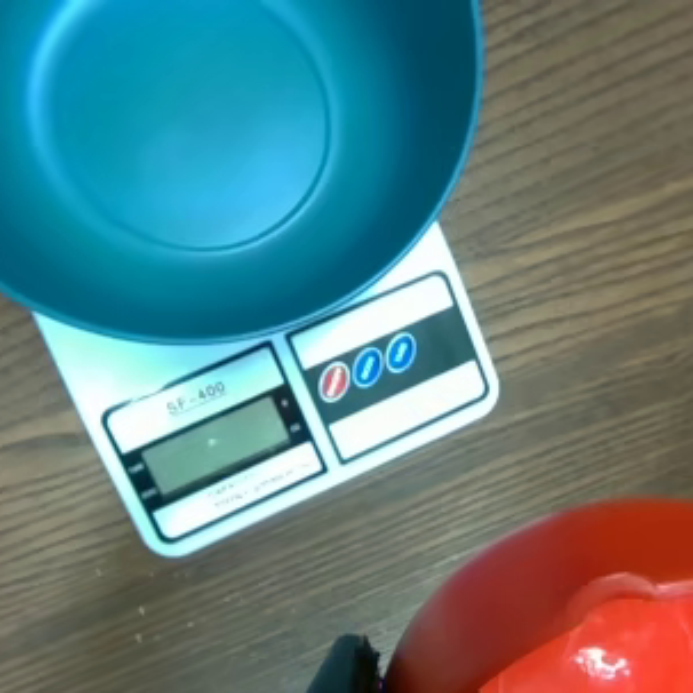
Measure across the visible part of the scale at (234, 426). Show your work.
Physical span ~ 15.1 cm
Edge pixels: (94, 443), (459, 277)
Apparent span = sqrt((459 - 94)**2 + (443 - 277)**2) = 401 px
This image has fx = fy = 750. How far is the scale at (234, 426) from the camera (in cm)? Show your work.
Depth = focal length * physical span / apparent span = 750 * 15.1 / 401 = 28.2 cm
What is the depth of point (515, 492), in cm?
32.3
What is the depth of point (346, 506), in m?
0.308
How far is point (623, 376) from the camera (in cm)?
33.3
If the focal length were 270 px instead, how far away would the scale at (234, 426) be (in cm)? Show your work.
Depth = focal length * physical span / apparent span = 270 * 15.1 / 401 = 10.2 cm
